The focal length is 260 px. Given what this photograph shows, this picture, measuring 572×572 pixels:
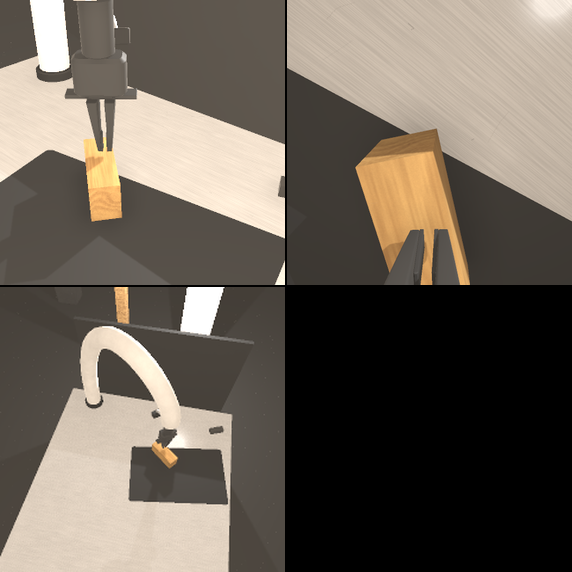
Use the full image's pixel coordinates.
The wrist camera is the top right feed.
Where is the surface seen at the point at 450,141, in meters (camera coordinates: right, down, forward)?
(0.016, -0.001, 0.194)

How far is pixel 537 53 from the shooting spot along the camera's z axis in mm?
174

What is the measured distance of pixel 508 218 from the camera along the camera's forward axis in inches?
8.14

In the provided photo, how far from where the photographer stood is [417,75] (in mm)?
183

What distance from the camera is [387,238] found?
0.152 meters

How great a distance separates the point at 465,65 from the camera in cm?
17.9

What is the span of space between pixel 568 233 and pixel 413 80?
17.4 centimetres

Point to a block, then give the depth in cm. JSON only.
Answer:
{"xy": [411, 197], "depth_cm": 14.4}

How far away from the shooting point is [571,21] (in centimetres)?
16.7

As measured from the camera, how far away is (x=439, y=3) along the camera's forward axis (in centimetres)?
17.0

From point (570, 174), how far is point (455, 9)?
0.147 meters

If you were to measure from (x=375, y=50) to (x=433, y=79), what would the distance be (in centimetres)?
4.3

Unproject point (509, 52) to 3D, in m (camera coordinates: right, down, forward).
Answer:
(0.055, -0.061, 0.175)

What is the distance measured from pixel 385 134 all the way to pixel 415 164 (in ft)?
0.208

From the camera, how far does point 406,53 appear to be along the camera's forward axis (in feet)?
0.589

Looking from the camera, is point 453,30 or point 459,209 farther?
point 459,209

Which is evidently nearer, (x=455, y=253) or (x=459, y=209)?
(x=455, y=253)
